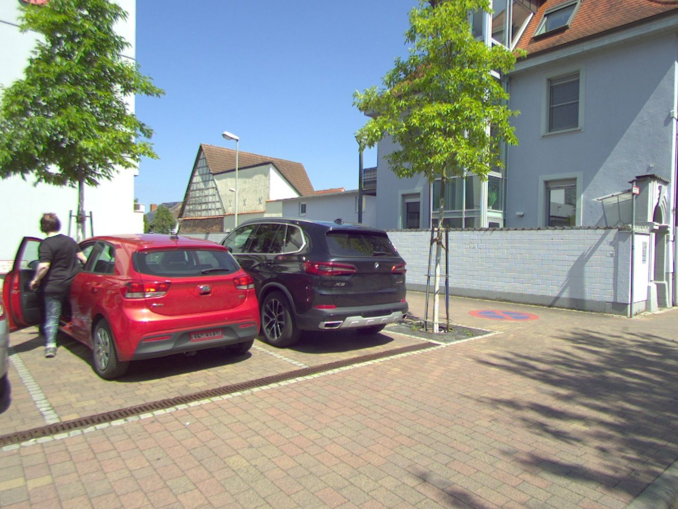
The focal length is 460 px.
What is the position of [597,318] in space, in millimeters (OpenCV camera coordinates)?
(5322, 1256, 9156)

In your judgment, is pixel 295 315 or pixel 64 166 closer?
pixel 295 315

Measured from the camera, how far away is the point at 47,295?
5.58 m

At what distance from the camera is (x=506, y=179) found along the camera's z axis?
1513cm

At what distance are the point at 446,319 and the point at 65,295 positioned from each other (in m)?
5.82

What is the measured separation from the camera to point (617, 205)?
489 inches

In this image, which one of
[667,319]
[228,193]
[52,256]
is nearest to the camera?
[52,256]

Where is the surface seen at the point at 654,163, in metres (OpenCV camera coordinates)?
(8.45, -2.33, 11.84)

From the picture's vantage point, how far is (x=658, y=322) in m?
8.86

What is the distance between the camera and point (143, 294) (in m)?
4.64

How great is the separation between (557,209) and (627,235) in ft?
15.2

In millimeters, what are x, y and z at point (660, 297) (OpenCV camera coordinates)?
(7910, 1024, 10873)

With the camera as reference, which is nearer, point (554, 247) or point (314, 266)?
point (314, 266)

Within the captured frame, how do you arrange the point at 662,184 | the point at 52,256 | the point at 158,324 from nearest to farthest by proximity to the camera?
the point at 158,324 < the point at 52,256 < the point at 662,184

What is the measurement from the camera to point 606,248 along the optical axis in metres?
10.3

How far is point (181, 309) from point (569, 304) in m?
9.49

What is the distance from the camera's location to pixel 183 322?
15.7 ft

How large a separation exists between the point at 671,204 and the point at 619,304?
364 centimetres

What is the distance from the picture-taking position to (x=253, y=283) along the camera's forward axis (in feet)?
18.7

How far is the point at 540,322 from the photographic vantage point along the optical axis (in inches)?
338

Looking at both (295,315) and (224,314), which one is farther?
(295,315)

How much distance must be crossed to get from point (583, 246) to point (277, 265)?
7.93 m

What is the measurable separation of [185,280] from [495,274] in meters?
9.58
